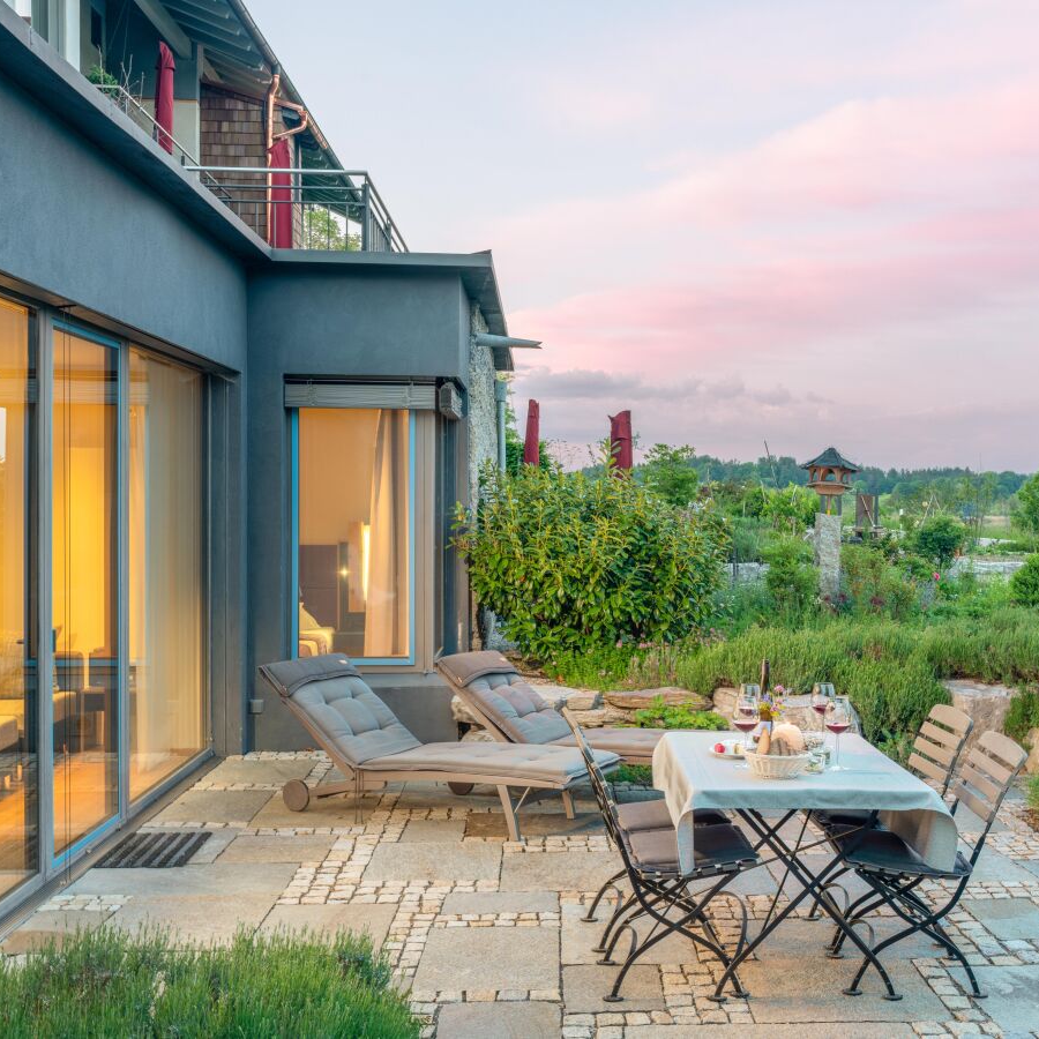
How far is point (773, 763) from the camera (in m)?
4.062
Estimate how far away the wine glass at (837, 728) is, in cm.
439.8
